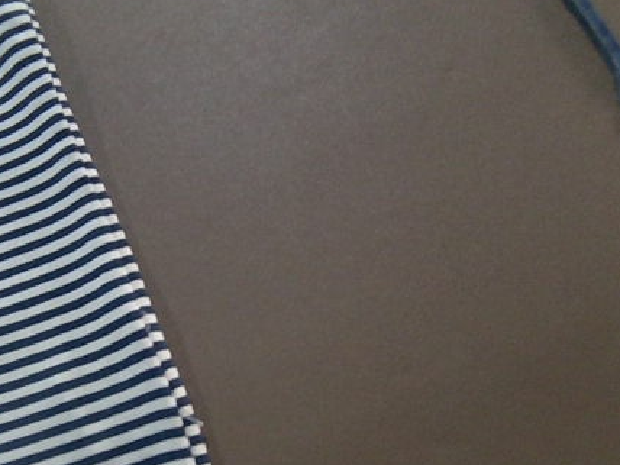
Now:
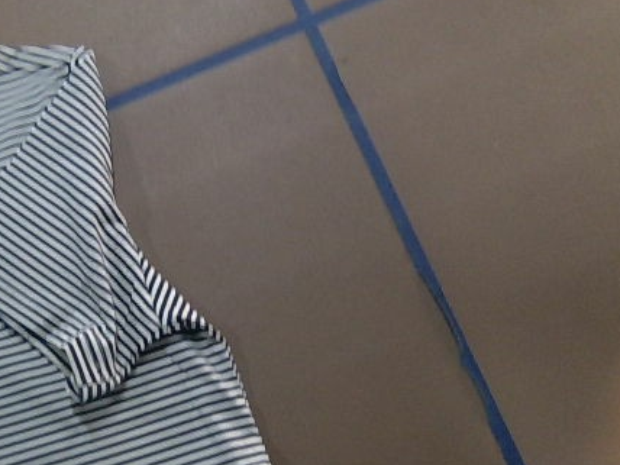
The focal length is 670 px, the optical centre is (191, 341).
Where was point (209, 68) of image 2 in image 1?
out of view
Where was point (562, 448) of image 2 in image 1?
out of view
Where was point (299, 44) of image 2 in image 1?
out of view
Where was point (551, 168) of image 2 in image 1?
out of view
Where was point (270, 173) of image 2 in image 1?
out of view
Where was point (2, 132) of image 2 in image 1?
out of view
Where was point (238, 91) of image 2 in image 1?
out of view
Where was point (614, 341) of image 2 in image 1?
out of view
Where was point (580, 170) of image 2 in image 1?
out of view
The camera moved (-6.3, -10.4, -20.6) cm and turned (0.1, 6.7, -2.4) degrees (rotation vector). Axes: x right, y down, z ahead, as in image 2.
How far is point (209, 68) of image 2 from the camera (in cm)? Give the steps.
Same point in image 1: out of view, so can't triangulate
Estimated depth ≈ 48.0 cm
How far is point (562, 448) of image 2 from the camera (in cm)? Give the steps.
Same point in image 1: out of view, so can't triangulate
Estimated depth ≈ 41.5 cm
